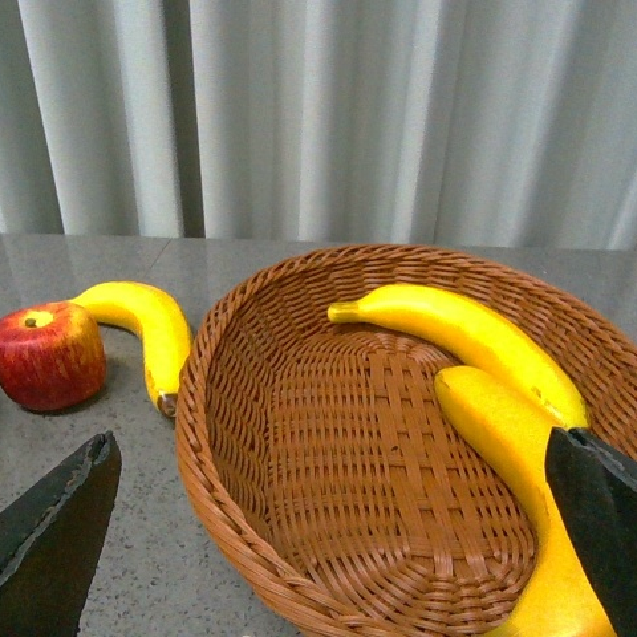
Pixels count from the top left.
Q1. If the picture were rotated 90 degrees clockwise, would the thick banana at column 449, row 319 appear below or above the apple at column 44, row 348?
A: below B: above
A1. A

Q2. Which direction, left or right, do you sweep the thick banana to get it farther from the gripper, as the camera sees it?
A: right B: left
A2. A

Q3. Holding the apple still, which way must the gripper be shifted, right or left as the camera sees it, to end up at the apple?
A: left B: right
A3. A

